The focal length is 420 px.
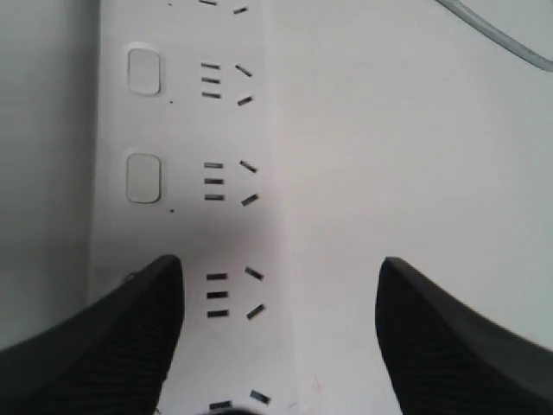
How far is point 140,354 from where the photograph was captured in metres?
0.088

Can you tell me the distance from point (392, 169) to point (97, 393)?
0.200 m

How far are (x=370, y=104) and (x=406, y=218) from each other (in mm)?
67

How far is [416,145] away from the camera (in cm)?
24.9

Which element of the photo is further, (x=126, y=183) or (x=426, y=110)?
(x=426, y=110)

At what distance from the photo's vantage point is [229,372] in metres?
0.149

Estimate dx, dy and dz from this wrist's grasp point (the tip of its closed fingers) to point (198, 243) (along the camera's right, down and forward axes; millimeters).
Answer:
(-30, -14, 36)

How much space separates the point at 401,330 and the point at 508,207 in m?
0.205

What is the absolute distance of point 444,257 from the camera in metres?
0.239

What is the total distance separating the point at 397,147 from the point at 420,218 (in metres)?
0.042

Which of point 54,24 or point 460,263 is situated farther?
point 460,263

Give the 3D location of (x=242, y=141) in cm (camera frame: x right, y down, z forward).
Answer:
(-1.4, -2.0, 17.3)

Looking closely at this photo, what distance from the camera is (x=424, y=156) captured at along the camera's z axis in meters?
0.250

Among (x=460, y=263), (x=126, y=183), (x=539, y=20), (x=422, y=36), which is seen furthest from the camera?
(x=539, y=20)

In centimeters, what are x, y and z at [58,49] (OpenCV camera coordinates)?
(-9.0, -5.8, 17.8)

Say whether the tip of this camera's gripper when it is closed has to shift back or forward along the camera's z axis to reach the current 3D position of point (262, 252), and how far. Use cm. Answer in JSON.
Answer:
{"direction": "forward", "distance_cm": 4.6}

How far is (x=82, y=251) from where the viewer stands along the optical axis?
164 mm

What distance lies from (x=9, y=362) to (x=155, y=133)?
0.350 ft

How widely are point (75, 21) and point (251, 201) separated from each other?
109mm

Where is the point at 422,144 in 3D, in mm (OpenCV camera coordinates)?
(86, -27, 251)

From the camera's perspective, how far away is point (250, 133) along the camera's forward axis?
176 mm

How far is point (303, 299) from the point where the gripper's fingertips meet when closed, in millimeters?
80

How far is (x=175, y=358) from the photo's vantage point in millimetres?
142

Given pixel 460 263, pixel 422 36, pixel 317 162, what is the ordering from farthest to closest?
pixel 422 36 > pixel 460 263 > pixel 317 162

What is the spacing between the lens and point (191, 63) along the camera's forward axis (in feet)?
0.564

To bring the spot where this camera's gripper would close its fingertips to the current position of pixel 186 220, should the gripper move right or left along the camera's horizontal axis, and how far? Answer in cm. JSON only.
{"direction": "left", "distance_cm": 3.5}

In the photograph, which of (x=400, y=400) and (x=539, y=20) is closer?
(x=400, y=400)
